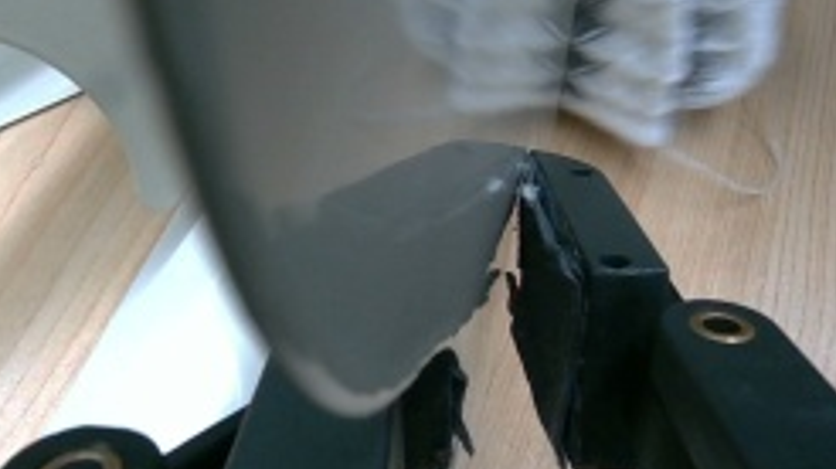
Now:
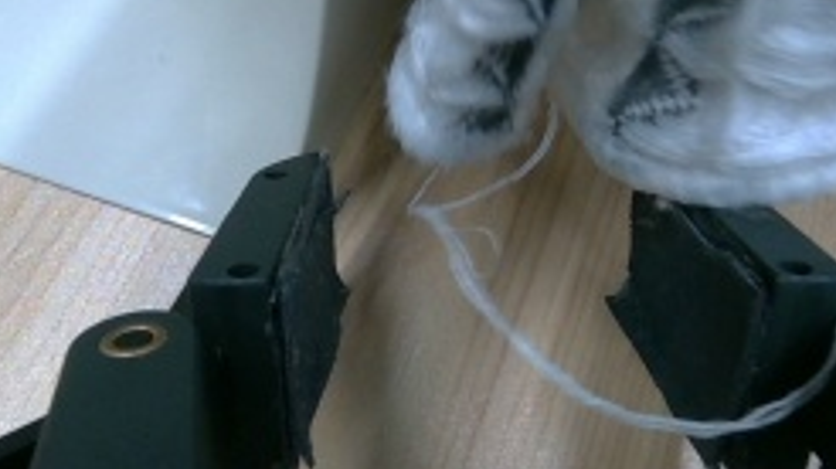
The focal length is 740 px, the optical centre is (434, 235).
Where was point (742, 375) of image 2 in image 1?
on the gripper
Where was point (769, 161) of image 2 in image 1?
moved
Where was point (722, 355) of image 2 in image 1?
on the gripper
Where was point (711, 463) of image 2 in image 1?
on the gripper
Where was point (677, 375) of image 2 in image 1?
on the gripper
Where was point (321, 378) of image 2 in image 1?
on the gripper
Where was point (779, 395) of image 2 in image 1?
on the gripper
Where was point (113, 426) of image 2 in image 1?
on the gripper
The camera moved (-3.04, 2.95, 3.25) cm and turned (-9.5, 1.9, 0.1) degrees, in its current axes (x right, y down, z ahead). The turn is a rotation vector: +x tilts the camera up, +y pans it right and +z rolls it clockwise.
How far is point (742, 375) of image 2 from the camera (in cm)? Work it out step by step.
Match in image 1: it moves with the camera, so can't triangulate
Estimated depth: about 7.4 cm
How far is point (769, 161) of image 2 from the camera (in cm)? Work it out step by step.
Match in image 1: it moved, so can't triangulate
Estimated depth: about 7.6 cm
